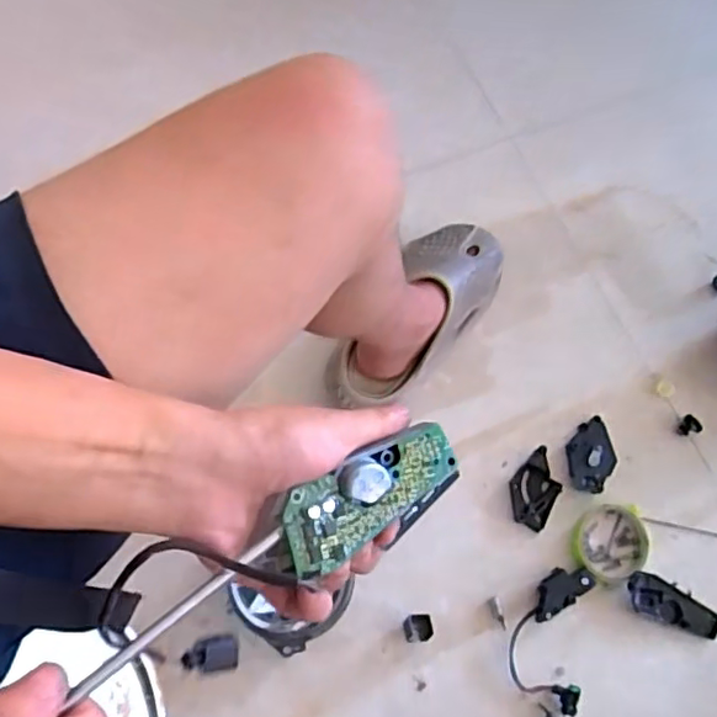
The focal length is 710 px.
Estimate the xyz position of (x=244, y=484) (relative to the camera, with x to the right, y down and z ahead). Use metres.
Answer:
(-0.051, 0.056, 0.316)

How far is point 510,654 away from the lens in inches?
30.46

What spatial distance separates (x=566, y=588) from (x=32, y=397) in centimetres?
65.6

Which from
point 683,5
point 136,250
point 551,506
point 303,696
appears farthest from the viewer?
point 683,5

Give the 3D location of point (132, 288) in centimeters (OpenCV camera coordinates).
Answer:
(-10.0, -3.1, 31.2)

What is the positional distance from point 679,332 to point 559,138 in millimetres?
328

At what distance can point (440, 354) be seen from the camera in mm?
845

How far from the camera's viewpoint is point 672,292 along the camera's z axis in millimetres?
934

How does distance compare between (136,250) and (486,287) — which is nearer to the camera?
(136,250)

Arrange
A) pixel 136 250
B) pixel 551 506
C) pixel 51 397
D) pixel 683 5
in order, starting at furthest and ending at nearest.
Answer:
pixel 683 5, pixel 551 506, pixel 136 250, pixel 51 397

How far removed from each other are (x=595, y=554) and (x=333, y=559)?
58.5cm

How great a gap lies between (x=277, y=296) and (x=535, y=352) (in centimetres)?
60.9

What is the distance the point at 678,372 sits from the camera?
89.3 centimetres

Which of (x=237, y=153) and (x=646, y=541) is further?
(x=646, y=541)

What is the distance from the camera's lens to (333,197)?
344 millimetres

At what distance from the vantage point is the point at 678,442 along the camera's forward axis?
2.833 ft

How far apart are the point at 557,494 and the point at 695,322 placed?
307mm

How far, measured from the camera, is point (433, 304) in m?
0.766

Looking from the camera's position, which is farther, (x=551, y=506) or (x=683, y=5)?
(x=683, y=5)

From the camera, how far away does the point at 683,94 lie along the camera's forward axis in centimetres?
104.0

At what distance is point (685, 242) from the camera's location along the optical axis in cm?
95.9

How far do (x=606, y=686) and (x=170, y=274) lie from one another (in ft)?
2.293

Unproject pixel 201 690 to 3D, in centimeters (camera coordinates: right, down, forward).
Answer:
(-16.6, 35.1, 74.8)
